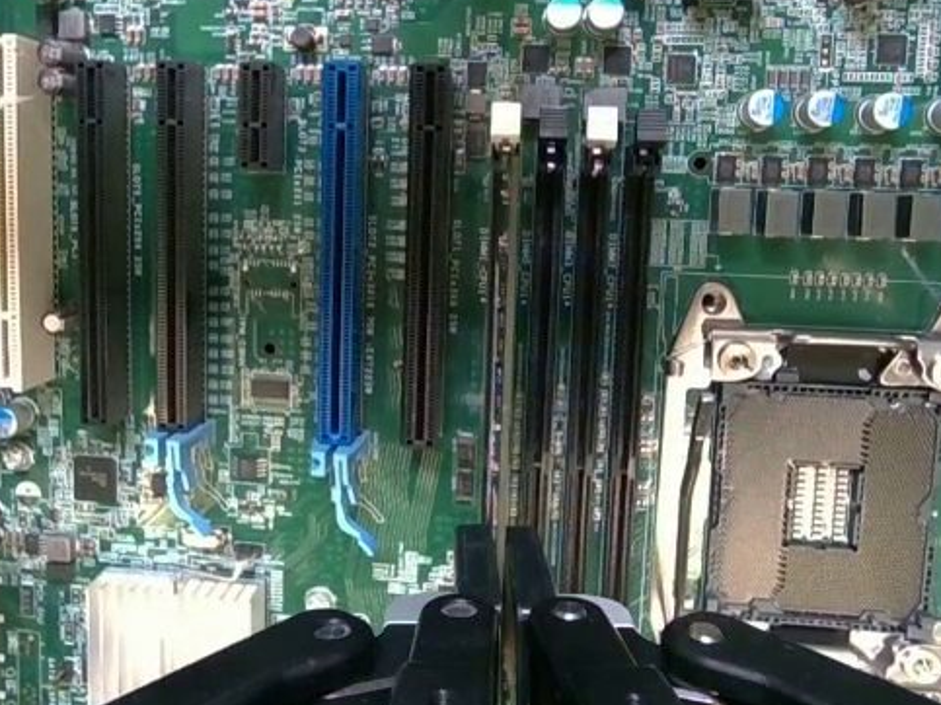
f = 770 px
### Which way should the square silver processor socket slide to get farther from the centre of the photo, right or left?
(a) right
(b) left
a

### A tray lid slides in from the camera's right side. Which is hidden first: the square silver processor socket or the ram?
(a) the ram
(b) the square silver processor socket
b

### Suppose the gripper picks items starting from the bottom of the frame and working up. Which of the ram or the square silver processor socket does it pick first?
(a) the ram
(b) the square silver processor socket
b

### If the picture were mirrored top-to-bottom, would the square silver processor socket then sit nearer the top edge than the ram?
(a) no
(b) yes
b

